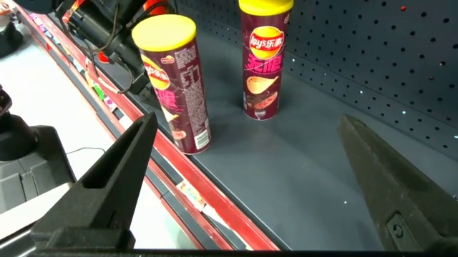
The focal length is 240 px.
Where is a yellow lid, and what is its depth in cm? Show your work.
Location: (166, 31)
Edge pixels: (132, 37), (196, 28)
Size in the image = √((196 - 132)² + (37 - 28)²) = 65 px
Physical size ≈ 7.0 cm
Distance = focal length × physical size / size in the image = 240 × 7.0 / 65 = 25.8 cm
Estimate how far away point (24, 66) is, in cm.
216.1
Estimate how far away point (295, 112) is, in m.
0.46
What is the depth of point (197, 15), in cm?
68.6
